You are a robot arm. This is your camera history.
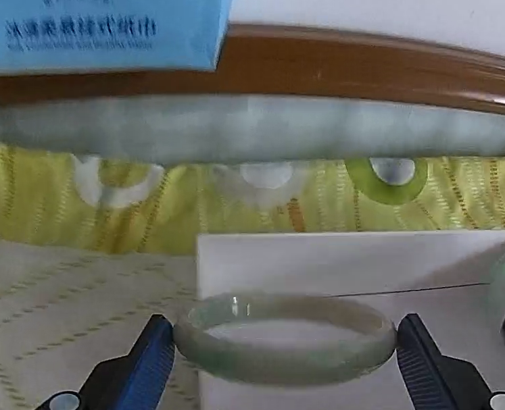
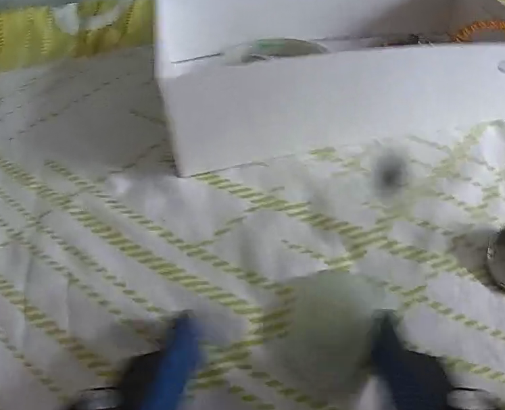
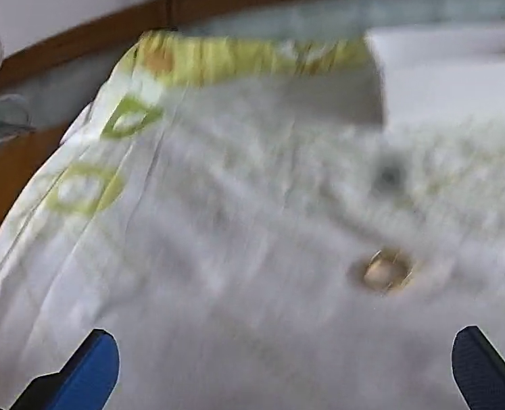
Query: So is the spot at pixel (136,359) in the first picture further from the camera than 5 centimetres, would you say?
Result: yes
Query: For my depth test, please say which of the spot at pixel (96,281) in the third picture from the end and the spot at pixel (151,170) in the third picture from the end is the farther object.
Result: the spot at pixel (151,170) in the third picture from the end
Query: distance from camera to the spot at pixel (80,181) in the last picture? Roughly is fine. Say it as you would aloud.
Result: twenty-nine centimetres
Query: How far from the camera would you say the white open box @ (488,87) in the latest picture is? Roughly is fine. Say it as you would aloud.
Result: twenty-five centimetres
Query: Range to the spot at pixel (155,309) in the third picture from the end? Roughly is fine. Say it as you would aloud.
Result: twenty centimetres
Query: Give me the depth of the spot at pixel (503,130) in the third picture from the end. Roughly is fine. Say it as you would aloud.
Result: thirty-two centimetres
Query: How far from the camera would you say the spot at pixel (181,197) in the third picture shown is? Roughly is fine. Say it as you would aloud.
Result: twenty-six centimetres
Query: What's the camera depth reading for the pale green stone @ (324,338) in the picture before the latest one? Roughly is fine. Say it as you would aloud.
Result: twelve centimetres
